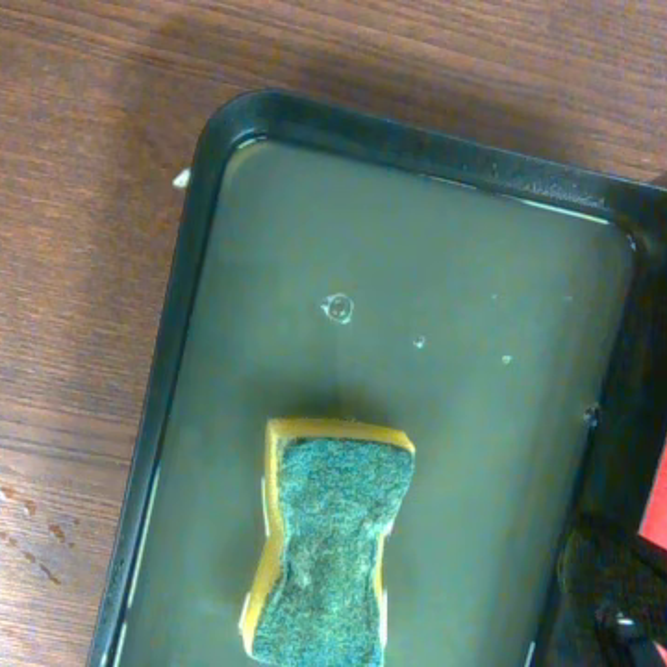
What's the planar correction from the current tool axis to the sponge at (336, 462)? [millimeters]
The gripper should go 25 mm to the right and 69 mm down.
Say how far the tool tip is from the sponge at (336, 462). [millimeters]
I'd put it at 132 mm.
